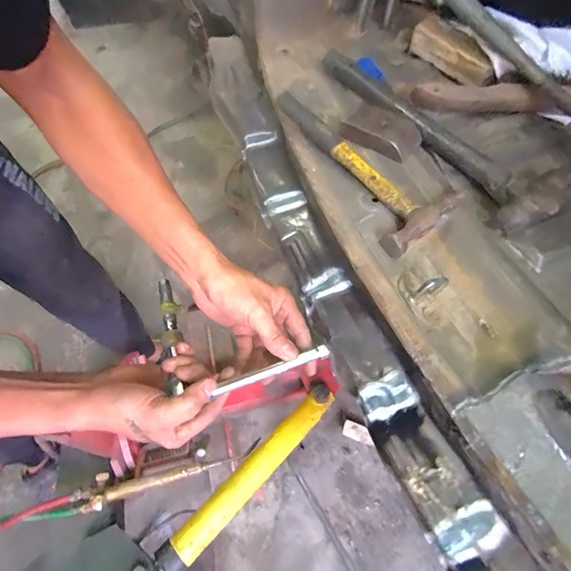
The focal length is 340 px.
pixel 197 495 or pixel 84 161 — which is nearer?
pixel 84 161

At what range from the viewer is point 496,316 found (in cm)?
34.8

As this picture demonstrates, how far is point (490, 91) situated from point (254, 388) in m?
0.702

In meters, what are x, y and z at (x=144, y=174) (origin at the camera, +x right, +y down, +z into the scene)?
(-0.145, -0.114, 0.350)

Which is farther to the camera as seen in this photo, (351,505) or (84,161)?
(351,505)

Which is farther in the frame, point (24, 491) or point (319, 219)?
point (24, 491)

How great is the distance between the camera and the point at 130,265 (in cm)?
123.4

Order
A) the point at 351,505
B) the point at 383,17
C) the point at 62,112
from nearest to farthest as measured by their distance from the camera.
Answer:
the point at 62,112 < the point at 383,17 < the point at 351,505

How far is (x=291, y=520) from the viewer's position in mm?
875

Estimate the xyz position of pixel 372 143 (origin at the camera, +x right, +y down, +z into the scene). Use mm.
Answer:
(110, -179, 430)

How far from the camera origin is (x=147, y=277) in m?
1.239

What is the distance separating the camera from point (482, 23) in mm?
466

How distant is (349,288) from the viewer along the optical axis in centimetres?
37.1

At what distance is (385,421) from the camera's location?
316 mm

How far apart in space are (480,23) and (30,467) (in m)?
1.284

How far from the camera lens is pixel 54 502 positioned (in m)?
0.641

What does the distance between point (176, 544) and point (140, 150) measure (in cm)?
63.2

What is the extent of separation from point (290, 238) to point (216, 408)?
0.211 m

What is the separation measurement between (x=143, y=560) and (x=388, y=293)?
61.6 cm

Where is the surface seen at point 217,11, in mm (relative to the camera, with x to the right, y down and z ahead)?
(-299, -1201, 1488)

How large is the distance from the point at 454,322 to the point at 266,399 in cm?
64.2

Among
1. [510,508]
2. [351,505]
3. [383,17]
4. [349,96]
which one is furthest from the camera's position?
[351,505]

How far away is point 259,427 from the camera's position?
96.7 cm
